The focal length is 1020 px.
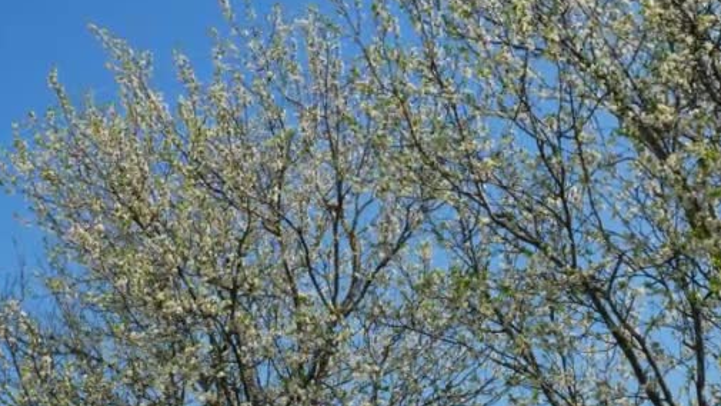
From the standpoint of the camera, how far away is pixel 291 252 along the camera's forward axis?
1258cm

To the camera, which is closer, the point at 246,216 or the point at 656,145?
the point at 656,145

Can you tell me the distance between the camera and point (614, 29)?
27.0ft

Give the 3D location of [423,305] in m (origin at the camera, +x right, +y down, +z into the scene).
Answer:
(0.53, 0.87, 8.65)

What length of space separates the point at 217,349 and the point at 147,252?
1.40 m

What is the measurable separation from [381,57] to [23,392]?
5.66m

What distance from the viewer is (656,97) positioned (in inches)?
318

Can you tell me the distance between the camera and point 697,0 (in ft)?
26.0

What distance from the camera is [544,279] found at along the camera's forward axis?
8.17 m

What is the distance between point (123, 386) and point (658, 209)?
6492 millimetres

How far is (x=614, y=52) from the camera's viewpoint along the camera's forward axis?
8.24 meters

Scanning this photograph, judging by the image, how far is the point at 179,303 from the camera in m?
10.5

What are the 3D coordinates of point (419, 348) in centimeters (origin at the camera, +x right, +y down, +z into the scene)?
(67, 166, 1173)

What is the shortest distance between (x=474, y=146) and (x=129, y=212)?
513 centimetres

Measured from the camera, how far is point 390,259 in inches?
478

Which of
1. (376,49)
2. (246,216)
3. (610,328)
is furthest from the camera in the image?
(246,216)

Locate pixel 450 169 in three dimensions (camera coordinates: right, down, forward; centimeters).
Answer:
(76, -29, 867)

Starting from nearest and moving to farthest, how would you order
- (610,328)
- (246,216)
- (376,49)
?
(610,328) → (376,49) → (246,216)

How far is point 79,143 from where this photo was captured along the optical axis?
13.4m

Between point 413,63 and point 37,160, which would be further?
point 37,160

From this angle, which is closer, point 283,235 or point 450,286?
point 450,286

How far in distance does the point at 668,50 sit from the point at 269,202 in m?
5.51

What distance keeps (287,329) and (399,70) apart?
10.7 feet
